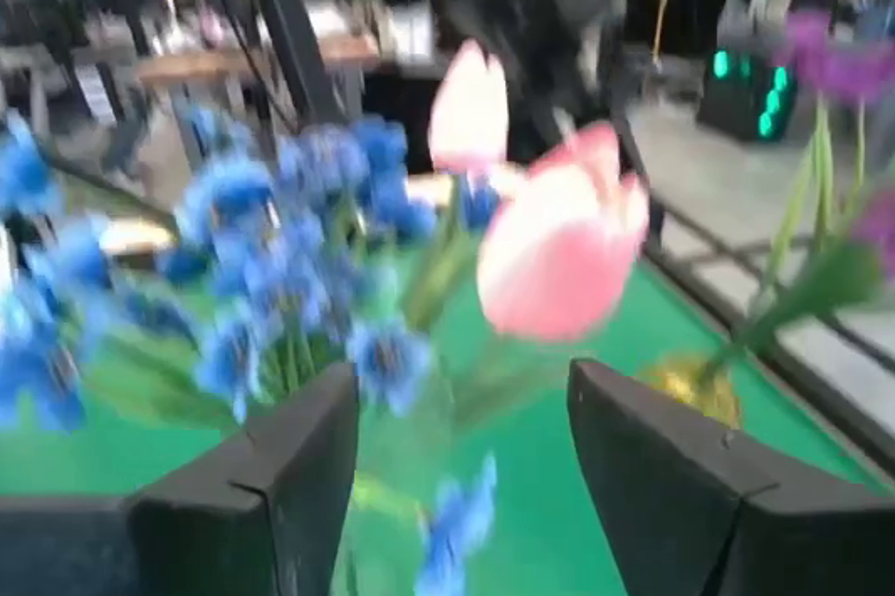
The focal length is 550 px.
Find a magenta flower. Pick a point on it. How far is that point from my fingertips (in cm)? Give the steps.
Where the fingertips would meet: at (457, 391), depth ≈ 10.9 cm
Magenta flower: at (850, 69), depth ≈ 25.6 cm
Ahead = object depth - fingertip depth = 25.6 - 10.9 = 14.7 cm
Right of the fingertips ≈ 20.2 cm
Down from the fingertips ≈ -12.7 cm
Straight-line distance = √(ahead² + right² + down²) = √(14.7² + 20.2² + (-12.7)²) = 28.0 cm
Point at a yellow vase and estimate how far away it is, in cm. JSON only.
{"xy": [704, 393], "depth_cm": 36.1}
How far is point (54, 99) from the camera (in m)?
1.954
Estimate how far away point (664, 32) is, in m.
3.643
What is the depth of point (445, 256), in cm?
22.4
